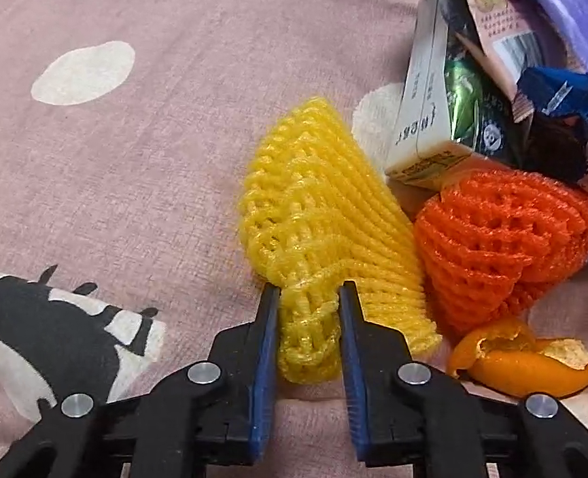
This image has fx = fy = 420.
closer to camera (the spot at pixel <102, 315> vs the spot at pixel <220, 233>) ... The spot at pixel <102, 315>
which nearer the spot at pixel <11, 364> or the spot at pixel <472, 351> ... The spot at pixel <11, 364>
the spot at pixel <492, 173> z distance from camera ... 0.143 meters
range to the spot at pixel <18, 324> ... 0.104 meters
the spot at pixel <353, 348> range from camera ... 0.093 meters
